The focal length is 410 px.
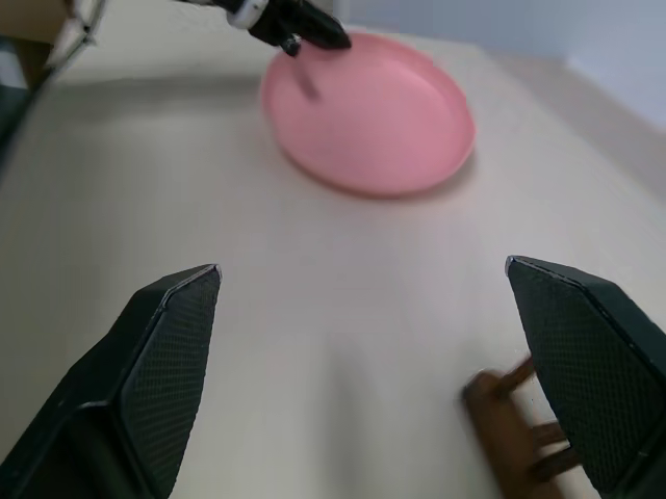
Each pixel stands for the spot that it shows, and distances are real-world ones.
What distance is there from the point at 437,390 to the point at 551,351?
0.493 ft

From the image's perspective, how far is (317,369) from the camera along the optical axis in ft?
0.709

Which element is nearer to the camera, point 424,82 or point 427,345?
point 427,345

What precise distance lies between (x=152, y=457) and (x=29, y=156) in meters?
0.310

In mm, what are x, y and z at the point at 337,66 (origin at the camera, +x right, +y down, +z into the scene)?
(10, -185, 413)

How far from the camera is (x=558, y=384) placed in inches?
3.15

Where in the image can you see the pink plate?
(364, 120)

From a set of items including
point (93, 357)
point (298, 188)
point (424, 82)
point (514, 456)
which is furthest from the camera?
point (424, 82)

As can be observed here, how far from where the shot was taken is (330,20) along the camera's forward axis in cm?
37.9

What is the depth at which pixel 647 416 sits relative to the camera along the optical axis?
5.9cm

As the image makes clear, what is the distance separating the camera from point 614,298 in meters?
0.070

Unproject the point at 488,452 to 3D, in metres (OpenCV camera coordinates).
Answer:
(0.080, 0.102, 0.203)

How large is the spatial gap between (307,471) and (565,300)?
0.146 meters

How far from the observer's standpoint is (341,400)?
0.207 metres

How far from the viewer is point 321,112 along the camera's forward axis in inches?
15.08

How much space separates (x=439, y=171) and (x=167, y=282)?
12.47 inches

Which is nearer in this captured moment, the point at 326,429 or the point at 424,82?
the point at 326,429

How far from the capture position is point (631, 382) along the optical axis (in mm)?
61
